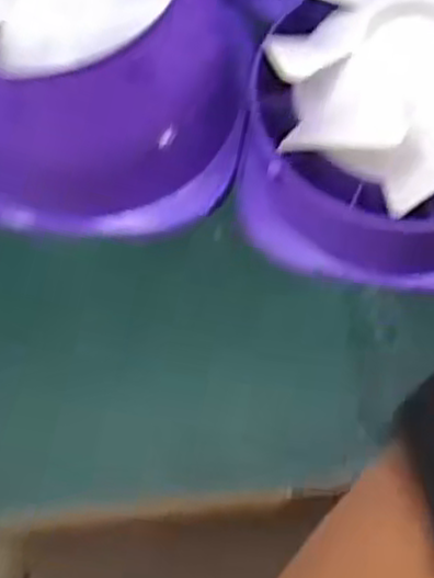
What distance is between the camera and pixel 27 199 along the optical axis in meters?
0.36

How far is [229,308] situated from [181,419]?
0.05 m

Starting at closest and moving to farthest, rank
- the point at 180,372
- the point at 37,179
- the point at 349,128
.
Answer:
the point at 349,128, the point at 37,179, the point at 180,372

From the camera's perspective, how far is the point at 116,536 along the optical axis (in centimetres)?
32.1

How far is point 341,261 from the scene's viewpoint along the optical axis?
34.4 cm

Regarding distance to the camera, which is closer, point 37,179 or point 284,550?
point 284,550

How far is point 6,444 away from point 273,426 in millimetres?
115

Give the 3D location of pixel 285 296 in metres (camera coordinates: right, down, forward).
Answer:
(0.031, 0.003, 0.380)

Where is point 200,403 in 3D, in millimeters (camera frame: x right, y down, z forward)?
(-7, 50, 394)

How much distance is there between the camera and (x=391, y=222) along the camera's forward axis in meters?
0.30

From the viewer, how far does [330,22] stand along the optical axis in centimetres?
31.5

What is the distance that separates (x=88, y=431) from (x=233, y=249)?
102 mm

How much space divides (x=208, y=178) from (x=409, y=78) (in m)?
0.10

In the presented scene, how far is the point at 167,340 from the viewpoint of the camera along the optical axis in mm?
391

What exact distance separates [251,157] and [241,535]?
143 mm

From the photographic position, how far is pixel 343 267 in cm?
34.6

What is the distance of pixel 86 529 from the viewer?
32.1 centimetres

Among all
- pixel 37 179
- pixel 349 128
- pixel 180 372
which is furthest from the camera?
pixel 180 372

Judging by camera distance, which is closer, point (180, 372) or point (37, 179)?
point (37, 179)

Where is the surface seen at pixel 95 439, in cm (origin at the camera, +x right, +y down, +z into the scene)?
(-5.2, 6.4, 39.0)

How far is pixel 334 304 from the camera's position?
0.38 m

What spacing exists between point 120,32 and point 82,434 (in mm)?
182
